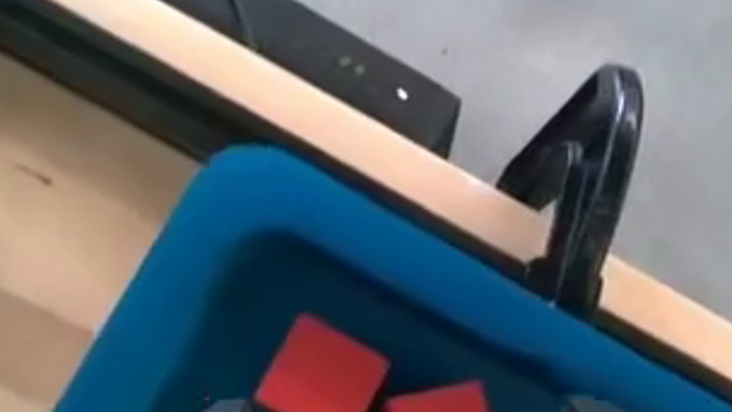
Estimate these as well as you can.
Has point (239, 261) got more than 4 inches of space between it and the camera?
yes
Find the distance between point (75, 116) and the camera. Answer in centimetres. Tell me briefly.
The depth of point (75, 116) is 27.5 centimetres.
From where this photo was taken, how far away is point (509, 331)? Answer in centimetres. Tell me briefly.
The camera sees point (509, 331) at a depth of 23.5 centimetres.
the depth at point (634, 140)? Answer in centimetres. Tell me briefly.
The z-distance from the camera to point (634, 140) is 24.2 centimetres.
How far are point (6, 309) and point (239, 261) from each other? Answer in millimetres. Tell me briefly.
The real-world distance between point (6, 309) and point (239, 261) is approximately 80 millimetres.
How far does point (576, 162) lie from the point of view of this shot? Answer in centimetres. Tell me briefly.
The distance between the lens and point (576, 162) is 26.6 centimetres.
